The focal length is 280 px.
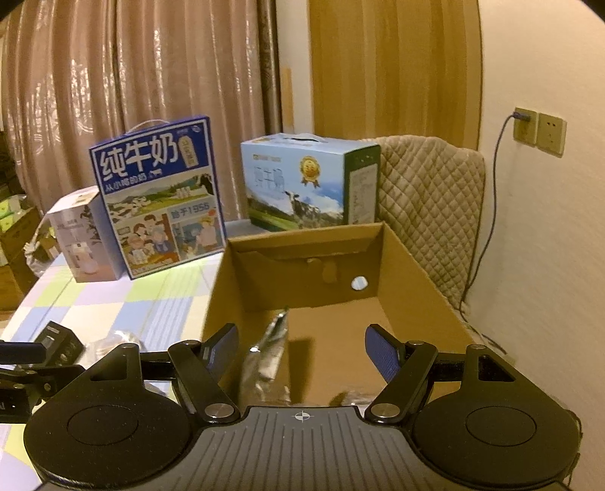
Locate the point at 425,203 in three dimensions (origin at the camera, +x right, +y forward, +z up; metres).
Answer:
(0.324, 0.685, 0.151)

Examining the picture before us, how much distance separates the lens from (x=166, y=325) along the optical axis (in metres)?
0.406

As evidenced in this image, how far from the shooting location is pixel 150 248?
0.497 meters

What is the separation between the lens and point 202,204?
510 mm

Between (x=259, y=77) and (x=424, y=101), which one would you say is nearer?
(x=424, y=101)

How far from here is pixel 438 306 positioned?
0.798 feet

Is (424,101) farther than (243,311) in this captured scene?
Yes

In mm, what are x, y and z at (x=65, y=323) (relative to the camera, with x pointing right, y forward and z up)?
(-456, 394, -120)

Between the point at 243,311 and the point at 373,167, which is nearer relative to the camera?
the point at 243,311

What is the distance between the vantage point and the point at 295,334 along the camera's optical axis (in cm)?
38.5

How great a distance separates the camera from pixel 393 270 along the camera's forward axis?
0.354 meters

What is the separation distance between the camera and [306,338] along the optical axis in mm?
379

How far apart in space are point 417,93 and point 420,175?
0.218m

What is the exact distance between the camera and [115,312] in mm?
426

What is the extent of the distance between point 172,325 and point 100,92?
1.473 meters

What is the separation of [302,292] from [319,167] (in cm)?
21.4

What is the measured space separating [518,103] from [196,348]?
824mm
